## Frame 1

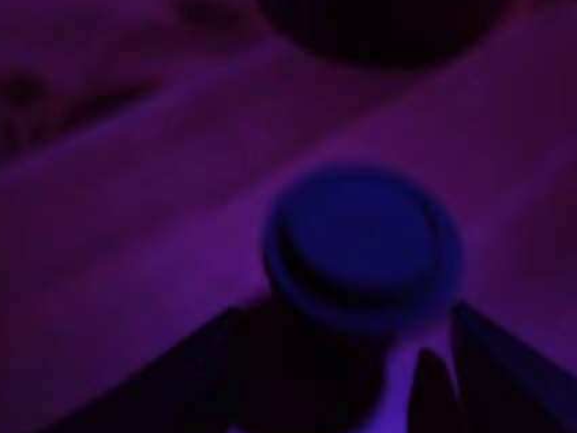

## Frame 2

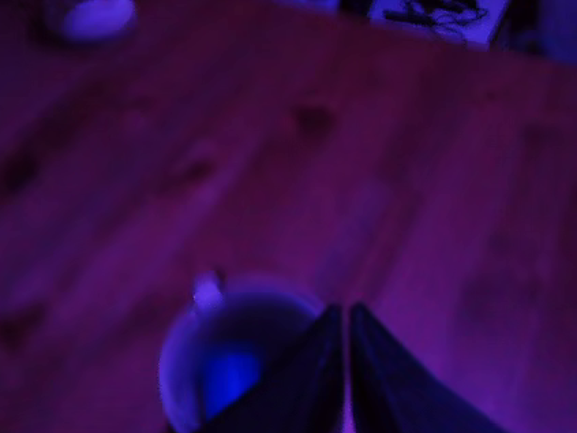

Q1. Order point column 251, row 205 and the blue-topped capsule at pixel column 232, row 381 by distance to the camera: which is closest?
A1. The blue-topped capsule at pixel column 232, row 381

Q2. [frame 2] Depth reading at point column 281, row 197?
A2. 457 mm

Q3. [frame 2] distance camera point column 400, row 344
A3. 107 mm

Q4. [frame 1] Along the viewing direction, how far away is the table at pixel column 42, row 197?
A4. 159 mm

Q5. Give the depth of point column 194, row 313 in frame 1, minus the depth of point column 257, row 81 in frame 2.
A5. -402 mm

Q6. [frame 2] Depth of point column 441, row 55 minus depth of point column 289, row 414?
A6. 470 mm

